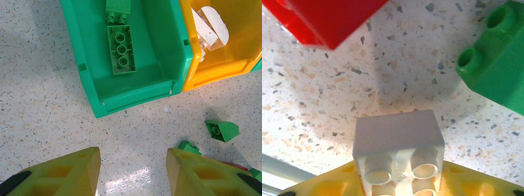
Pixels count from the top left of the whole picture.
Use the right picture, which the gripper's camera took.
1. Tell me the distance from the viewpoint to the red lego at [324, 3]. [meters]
It's about 0.033 m away.
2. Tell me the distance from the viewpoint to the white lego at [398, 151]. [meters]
It's about 0.068 m away.
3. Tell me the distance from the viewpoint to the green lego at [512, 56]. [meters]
It's about 0.063 m away.
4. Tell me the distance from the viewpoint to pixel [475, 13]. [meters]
It's about 0.069 m away.
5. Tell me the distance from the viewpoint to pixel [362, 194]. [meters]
It's about 0.072 m away.
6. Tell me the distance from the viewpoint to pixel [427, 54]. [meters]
It's about 0.076 m away.
